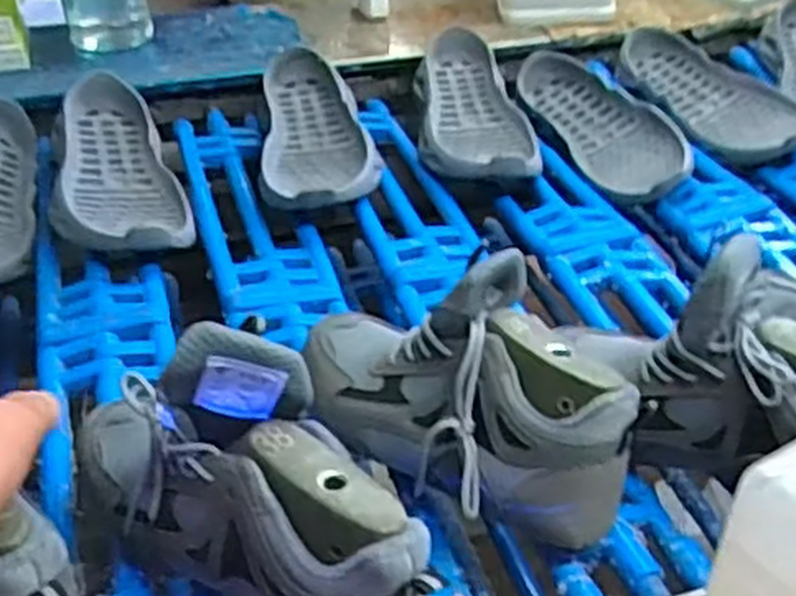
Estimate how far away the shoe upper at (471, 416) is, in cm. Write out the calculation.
Opposite edges: (365, 314), (567, 548)
Actual size: about 19.7 cm
Size in pixels = sqrt((567 - 365)^2 + (548 - 314)^2) = 309 px
Focal length: about 920 px
Distance = focal length * actual size / size in pixels = 920 * 19.7 / 309 = 58.7 cm
